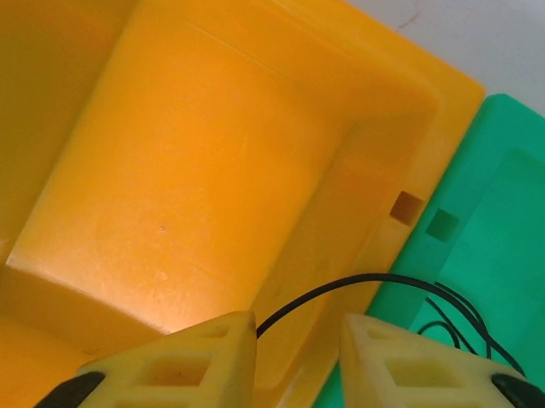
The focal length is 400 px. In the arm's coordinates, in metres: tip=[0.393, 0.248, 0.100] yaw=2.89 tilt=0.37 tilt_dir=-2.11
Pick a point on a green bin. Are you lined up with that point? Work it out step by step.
Green bin: pixel (526, 209)
Where the gripper would land: (293, 304)
Gap right in the image ≈ 0.110 m
Gap up in the image ≈ 0.016 m
Image right, in the arm's axes = (cos(yaw), sin(yaw)) = (cos(2.89), sin(2.89)) = (-0.969, 0.249)
Image up, in the arm's axes = (-sin(yaw), cos(yaw)) = (-0.249, -0.969)
Move = gap right × image right + gap up × image up = 0.110 × (-0.969, 0.249) + 0.016 × (-0.249, -0.969) = (-0.111, 0.012) m
Target = tip + move = (0.393, 0.248) + (-0.111, 0.012) = (0.282, 0.260) m
Length of the move = √((-0.111)² + 0.012²) = 0.112 m
Lined up (within 0.02 m)? 0.112 ≥ 0.02, so no
